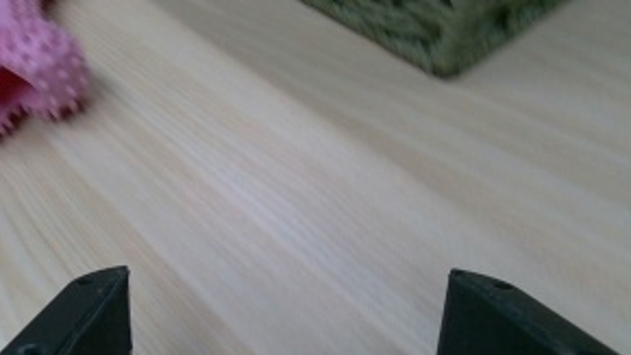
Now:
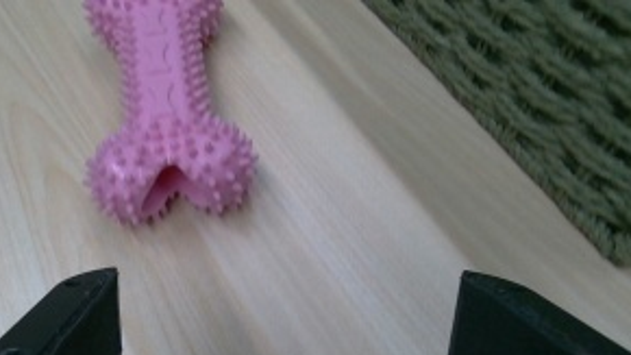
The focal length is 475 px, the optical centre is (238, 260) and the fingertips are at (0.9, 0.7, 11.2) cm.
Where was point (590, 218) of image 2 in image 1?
[407, 42]
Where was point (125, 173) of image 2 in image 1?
out of view
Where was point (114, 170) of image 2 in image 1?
out of view
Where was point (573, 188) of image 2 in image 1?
[383, 17]
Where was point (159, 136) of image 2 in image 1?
out of view
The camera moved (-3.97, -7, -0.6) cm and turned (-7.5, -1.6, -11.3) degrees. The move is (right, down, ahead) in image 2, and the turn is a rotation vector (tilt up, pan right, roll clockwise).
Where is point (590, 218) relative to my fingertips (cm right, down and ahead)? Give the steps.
In image 1: (407, 42)
Lens distortion: small
Without the rotation = (407, 42) rotated by (7.5, 1.6, 11.3) degrees = (483, 2)
Shift in y = 2 - 218 = -216 px
Pixels from centre = 2 - 260 = -258 px
Depth = (focal length * move down - pixels from centre * move ahead) / shift = (475 * (-7) - (-258) * (-0.6)) / (-216) = (-3325 - 154.8) / (-216) = -3479.8 / (-216) = 16.1 cm
Right of the camera ~ 12.1 cm
Down from the camera ~ -1.4 cm
Offset = (right, down, depth) - fingertips = (12.1, -1.4, 16.1) - (0.9, 0.7, 11.2) = (11.2, -2.1, 4.9) cm
Between the fingers? no
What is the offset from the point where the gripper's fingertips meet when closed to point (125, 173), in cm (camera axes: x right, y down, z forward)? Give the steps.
In image 1: out of view, so can't triangulate
Estimated depth ~ 15.3 cm
Right of the camera = (x - centre x) * depth / focal length = (125 - 238) * 15.3 / 475 = -3.6 cm
Down from the camera = (y - centre y) * depth / focal length = (173 - 260) * 15.3 / 475 = -2.8 cm
Offset = (right, down, depth) - fingertips = (-3.6, -2.8, 15.3) - (0.9, 0.7, 11.2) = (-4.5, -3.5, 4.1) cm
Between the fingers? no
